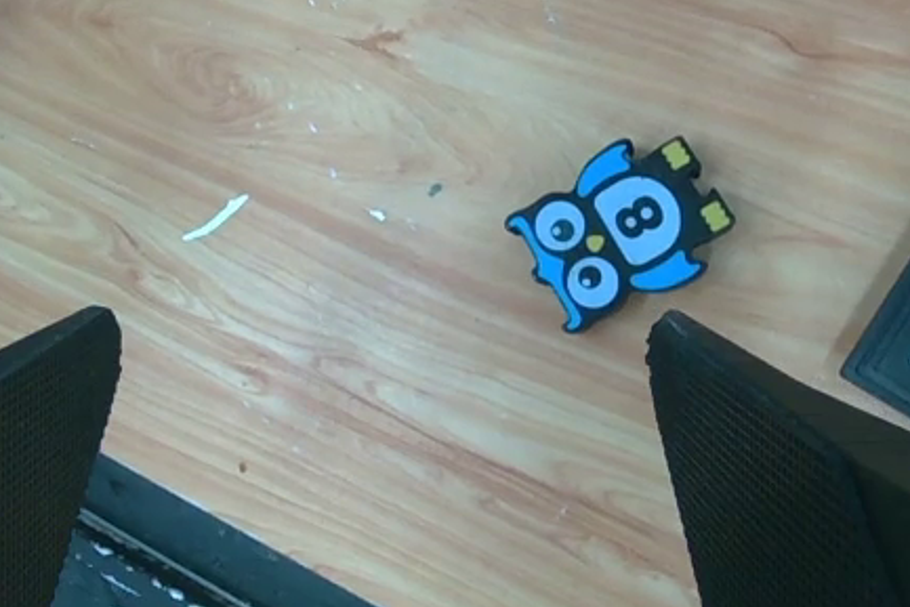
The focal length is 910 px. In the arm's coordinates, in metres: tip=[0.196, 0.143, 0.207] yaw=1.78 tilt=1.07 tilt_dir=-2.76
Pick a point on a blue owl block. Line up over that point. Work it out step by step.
Blue owl block: pixel (614, 234)
Where the gripper would land: (556, 352)
Error right in the picture ≈ 0.024 m
Error up in the picture ≈ 0.040 m
Picture right, in the arm's axes = (cos(yaw), sin(yaw)) = (cos(1.78), sin(1.78)) = (-0.208, 0.978)
Picture up, in the arm's axes = (-sin(yaw), cos(yaw)) = (-0.978, -0.208)
Move = error right * picture right + error up * picture up = 0.024 * (-0.208, 0.978) + 0.040 * (-0.978, -0.208) = (-0.044, 0.015) m
Goal = tip + move = (0.196, 0.143) + (-0.044, 0.015) = (0.152, 0.158) m
Distance to move = sqrt((-0.044)^2 + 0.015^2) = 0.046 m
Lined up before the move (within 0.02 m)? 0.046 >= 0.02, so no
